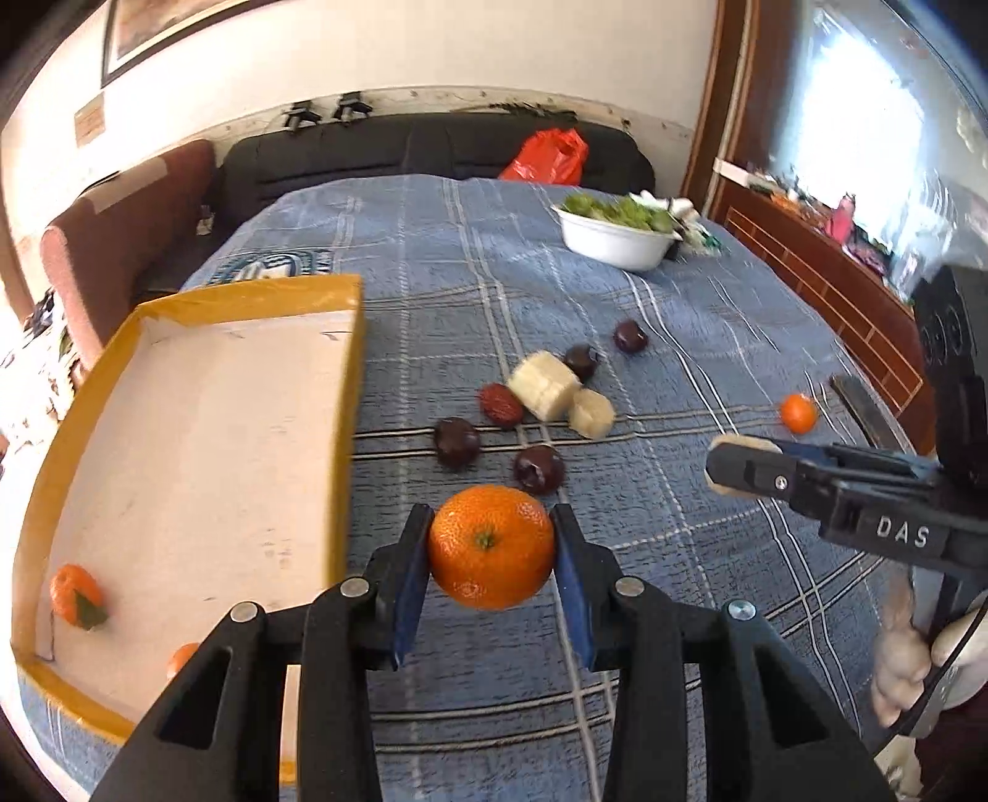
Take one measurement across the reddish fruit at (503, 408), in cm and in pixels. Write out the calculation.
Actual span: about 3.2 cm
Opposite edges: (482, 387), (518, 423)
Span in the image = sqrt((518 - 482)^2 + (423 - 387)^2) = 51 px
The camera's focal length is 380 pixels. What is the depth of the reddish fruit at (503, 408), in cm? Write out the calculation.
Depth = focal length * actual span / span in the image = 380 * 3.2 / 51 = 23.8 cm
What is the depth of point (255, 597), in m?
0.142
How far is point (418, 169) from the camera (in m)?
1.211
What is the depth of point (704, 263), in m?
0.468
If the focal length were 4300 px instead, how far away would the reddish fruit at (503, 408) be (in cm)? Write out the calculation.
Depth = focal length * actual span / span in the image = 4300 * 3.2 / 51 = 269.8 cm
